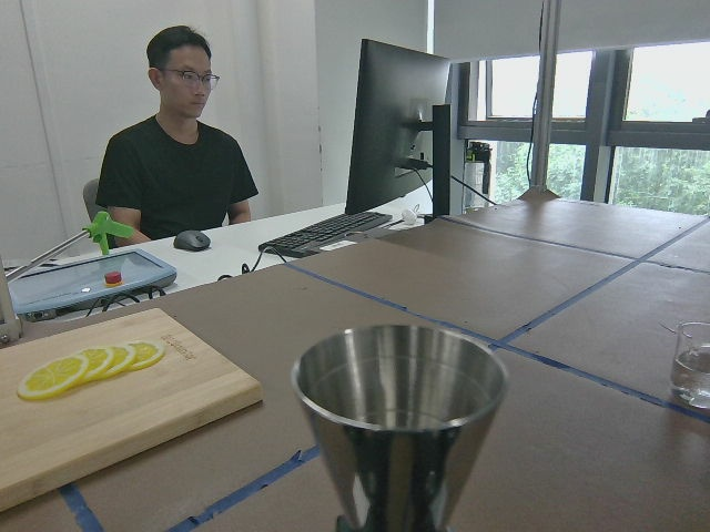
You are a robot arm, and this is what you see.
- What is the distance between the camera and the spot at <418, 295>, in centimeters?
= 69
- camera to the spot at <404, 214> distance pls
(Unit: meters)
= 1.52
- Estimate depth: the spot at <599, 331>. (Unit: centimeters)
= 57
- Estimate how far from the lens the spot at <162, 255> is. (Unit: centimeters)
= 123
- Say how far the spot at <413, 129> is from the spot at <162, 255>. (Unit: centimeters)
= 66
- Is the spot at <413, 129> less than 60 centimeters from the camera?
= no
